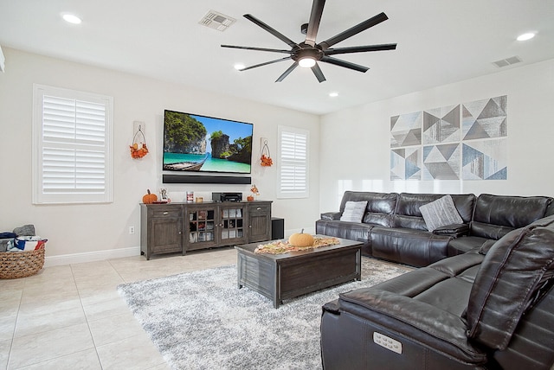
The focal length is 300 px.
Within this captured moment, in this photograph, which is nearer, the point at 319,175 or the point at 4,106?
the point at 4,106

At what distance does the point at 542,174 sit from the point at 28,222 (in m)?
6.79

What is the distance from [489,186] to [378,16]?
3451mm

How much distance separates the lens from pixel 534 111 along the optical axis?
410cm

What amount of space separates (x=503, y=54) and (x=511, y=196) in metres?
1.81

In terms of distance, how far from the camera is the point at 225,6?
2881mm

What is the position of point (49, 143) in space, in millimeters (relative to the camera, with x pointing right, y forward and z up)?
(-3028, 4047, 548)

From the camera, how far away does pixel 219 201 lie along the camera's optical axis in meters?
5.14

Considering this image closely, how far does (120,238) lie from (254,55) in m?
3.33

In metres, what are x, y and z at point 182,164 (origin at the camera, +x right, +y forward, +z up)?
(-1.60, 5.13, 0.34)

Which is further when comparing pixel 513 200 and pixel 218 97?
pixel 218 97

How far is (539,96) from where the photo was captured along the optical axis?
4059 millimetres

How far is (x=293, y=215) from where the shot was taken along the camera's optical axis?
6.79 m

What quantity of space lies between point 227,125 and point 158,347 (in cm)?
417

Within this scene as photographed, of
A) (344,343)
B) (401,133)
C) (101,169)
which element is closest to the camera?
(344,343)

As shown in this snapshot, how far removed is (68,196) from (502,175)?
613 cm

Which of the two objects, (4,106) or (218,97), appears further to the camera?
(218,97)

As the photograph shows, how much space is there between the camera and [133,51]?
386cm

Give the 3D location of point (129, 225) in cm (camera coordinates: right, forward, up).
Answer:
(-229, 471, -62)

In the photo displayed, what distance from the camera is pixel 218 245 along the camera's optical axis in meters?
5.09

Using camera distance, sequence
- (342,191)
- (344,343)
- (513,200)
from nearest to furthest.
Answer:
(344,343)
(513,200)
(342,191)

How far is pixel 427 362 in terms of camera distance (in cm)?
117

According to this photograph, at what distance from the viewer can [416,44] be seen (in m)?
3.58
